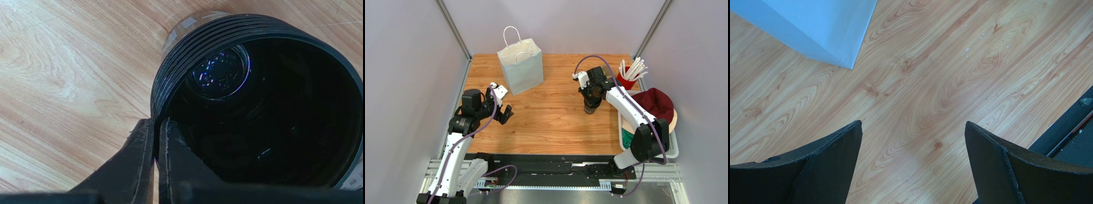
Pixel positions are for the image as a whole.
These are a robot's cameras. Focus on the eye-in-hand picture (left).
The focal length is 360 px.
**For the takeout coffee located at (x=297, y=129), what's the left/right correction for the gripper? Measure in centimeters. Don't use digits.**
Seven centimetres right.

